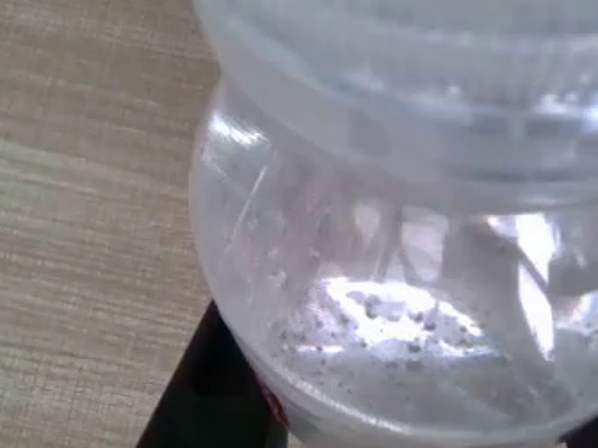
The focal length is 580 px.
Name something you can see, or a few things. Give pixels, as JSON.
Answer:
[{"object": "bottle", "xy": [467, 269]}]

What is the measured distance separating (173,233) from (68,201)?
4.0 cm

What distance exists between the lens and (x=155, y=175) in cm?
22.7

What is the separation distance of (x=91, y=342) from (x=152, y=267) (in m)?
0.033

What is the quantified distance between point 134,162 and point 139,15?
64mm

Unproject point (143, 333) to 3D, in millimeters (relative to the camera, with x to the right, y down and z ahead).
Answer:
(-54, 39, 211)

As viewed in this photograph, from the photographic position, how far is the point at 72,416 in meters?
0.203

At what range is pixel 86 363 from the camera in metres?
0.208

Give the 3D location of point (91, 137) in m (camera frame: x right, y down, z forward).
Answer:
(-0.077, -0.033, 0.231)

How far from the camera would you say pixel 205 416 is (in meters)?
0.080

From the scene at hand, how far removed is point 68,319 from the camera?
0.696ft

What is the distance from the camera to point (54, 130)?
0.759ft

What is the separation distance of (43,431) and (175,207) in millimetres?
89

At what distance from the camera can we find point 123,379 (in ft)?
0.679

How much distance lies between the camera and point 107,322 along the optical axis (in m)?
0.212
